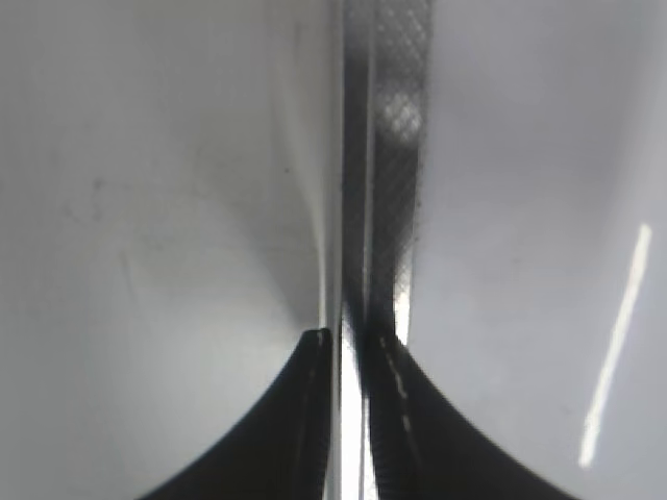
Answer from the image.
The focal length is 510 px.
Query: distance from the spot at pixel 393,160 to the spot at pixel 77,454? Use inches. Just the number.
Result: 4.4
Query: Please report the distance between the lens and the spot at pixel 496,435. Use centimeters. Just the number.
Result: 14.2
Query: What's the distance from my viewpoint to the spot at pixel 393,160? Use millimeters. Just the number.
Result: 108
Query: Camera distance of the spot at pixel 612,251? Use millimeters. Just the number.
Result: 119
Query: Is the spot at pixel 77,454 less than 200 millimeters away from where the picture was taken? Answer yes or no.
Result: yes
